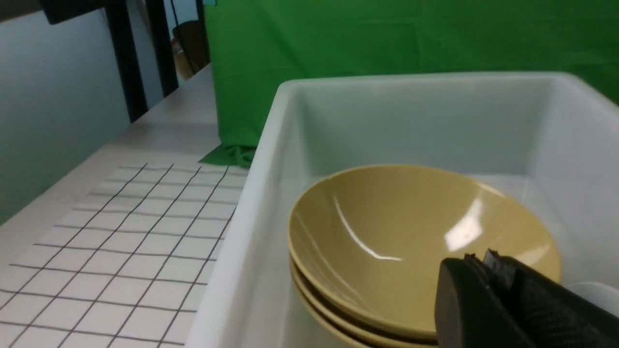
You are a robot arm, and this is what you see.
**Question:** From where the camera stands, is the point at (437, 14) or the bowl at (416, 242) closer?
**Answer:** the bowl at (416, 242)

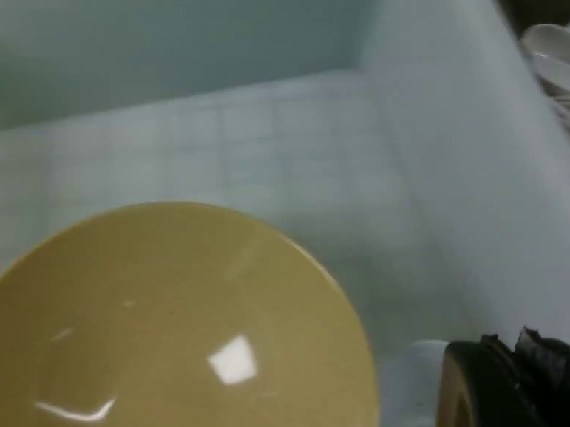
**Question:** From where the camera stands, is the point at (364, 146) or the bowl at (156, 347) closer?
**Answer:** the bowl at (156, 347)

